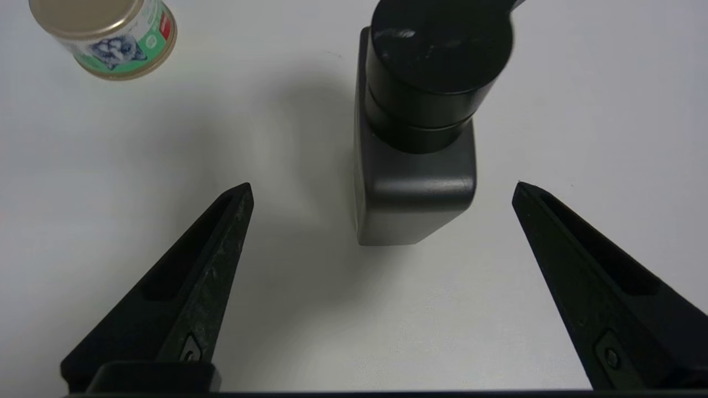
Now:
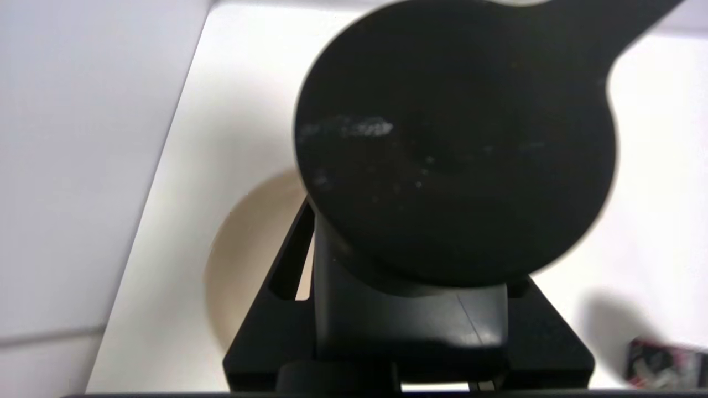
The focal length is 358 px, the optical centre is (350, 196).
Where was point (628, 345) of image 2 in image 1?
out of view
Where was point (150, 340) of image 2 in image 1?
out of view
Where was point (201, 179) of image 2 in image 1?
out of view
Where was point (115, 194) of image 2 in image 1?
out of view
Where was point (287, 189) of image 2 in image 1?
out of view
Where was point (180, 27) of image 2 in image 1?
out of view
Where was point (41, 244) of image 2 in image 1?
out of view
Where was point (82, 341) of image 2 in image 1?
out of view
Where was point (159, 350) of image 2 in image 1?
out of view
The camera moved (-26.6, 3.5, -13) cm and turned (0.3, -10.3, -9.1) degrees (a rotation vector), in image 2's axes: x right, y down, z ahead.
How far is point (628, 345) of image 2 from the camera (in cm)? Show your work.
In image 1: out of view, so can't triangulate
Estimated depth ≈ 30.3 cm
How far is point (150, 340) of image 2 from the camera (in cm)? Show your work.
In image 1: out of view, so can't triangulate
Estimated depth ≈ 34.7 cm
